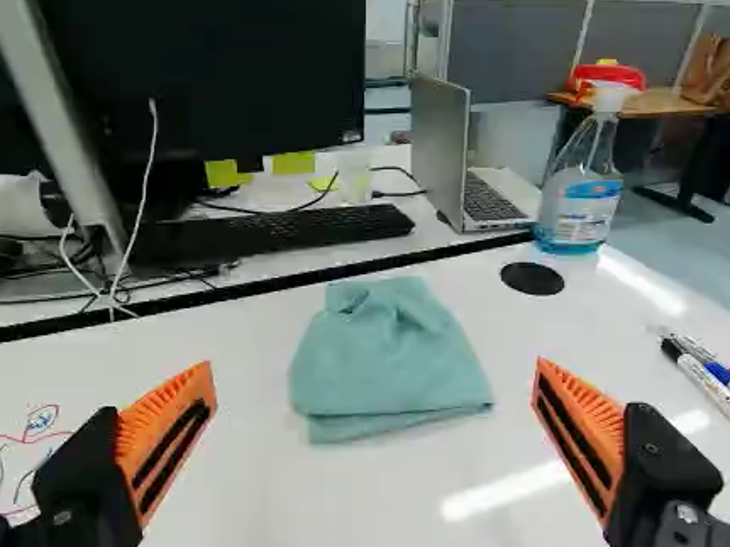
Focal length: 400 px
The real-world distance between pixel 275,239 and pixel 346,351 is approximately 29.0cm.
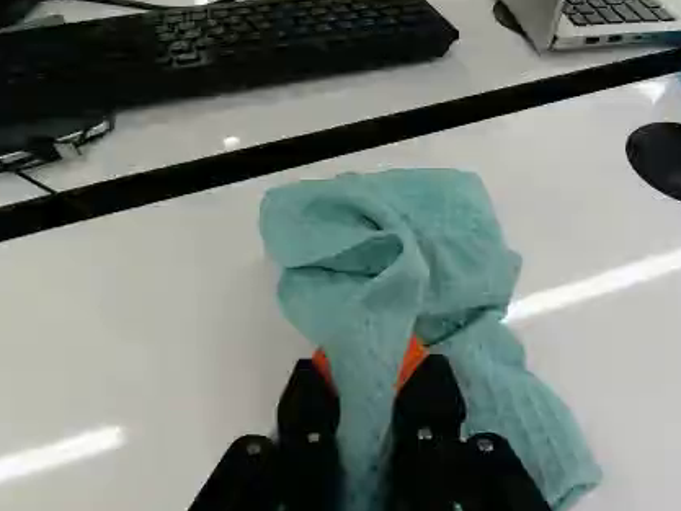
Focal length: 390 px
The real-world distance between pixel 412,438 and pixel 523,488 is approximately 3.4cm.
